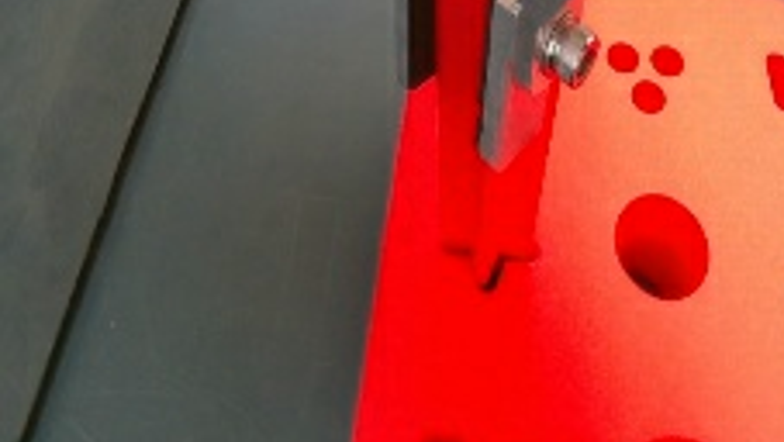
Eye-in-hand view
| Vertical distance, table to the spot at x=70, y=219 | 17 mm |
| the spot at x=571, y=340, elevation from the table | 49 mm |
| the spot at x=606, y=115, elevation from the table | 49 mm |
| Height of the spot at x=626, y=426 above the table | 49 mm |
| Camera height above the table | 234 mm |
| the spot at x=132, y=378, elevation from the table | 0 mm |
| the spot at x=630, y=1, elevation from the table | 50 mm |
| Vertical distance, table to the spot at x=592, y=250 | 49 mm |
